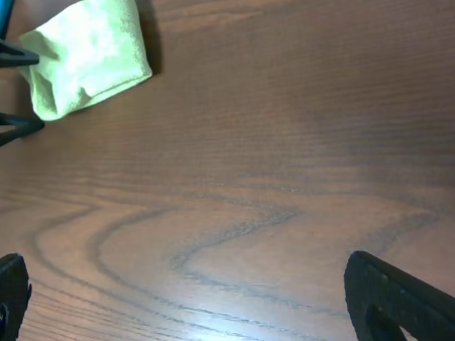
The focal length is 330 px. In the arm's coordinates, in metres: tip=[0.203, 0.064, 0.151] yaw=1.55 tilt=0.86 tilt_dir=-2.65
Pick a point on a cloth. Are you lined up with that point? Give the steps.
Cloth: at (87, 43)
Where the gripper would land, going straight down: (294, 266)
Gap right in the image ≈ -0.184 m
Gap up in the image ≈ 0.219 m
Image right, in the arm's axes = (cos(yaw), sin(yaw)) = (cos(1.55), sin(1.55)) = (0.021, 1.000)
Image up, in the arm's axes = (-sin(yaw), cos(yaw)) = (-1.000, 0.021)
Move = gap right × image right + gap up × image up = -0.184 × (0.021, 1.000) + 0.219 × (-1.000, 0.021) = (-0.223, -0.179) m
Goal = tip + move = (0.203, 0.064) + (-0.223, -0.179) = (-0.020, -0.115) m
Distance to move = √((-0.223)² + (-0.179)²) = 0.286 m
Lined up (within 0.02 m)? 0.286 ≥ 0.02, so no
